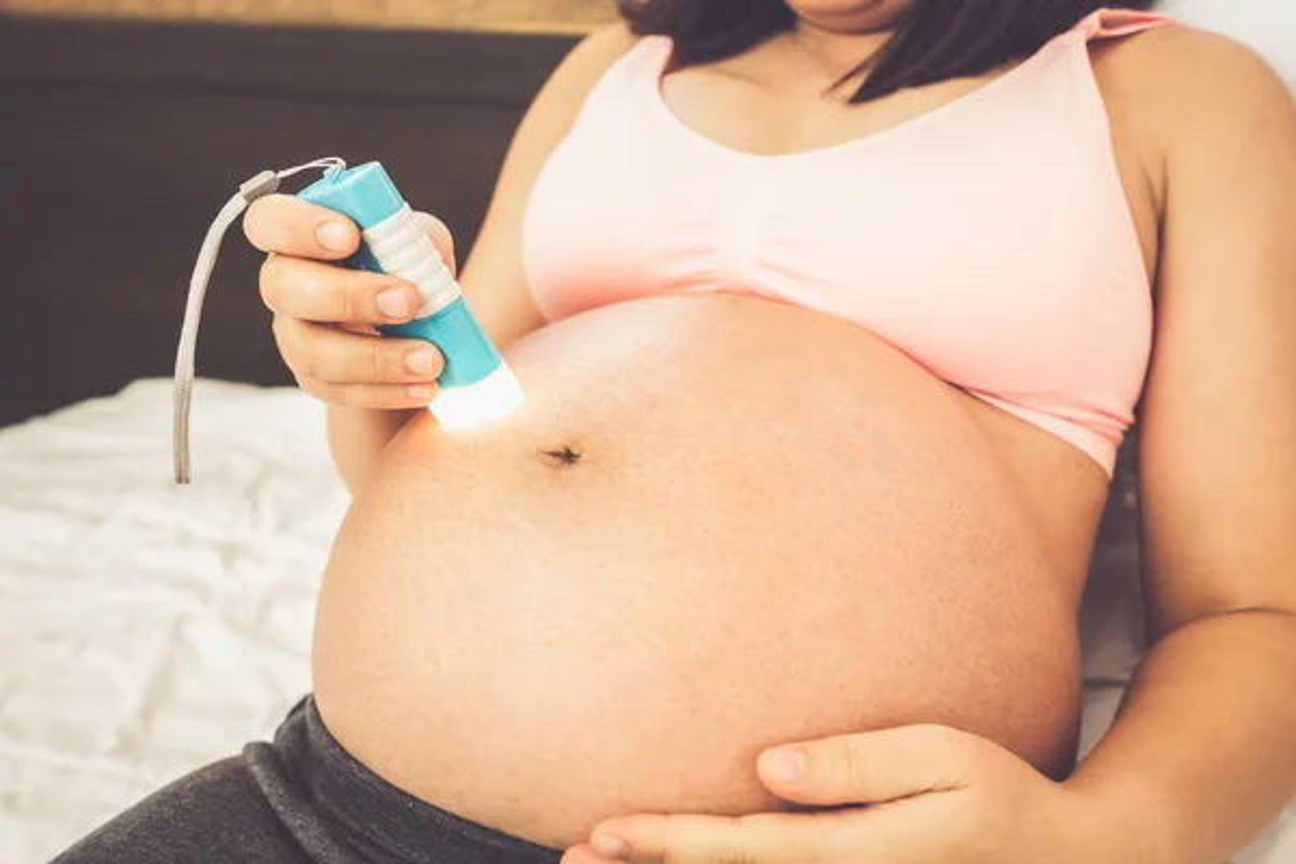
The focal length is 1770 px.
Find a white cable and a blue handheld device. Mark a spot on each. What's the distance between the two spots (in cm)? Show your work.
White cable: at (199, 297), depth ≈ 66.8 cm
Blue handheld device: at (437, 294), depth ≈ 66.0 cm
Offset in the image plane ≈ 9.1 cm
Depth offset = 66.8 - 66.0 = 0.8 cm
Total distance = sqrt(offset in the image plane^2 + depth offset^2) = sqrt(9.1^2 + 0.8^2) = 9.1 cm
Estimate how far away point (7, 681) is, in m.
0.949
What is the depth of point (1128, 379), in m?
0.786
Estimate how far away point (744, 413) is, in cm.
72.6
